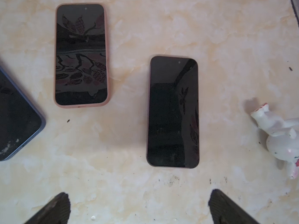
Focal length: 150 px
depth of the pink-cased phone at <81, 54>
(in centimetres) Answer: 20.7 centimetres
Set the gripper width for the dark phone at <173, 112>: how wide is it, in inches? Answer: 2.7 inches
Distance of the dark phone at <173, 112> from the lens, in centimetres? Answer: 20.0 centimetres
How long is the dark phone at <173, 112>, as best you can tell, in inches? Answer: 5.8 inches
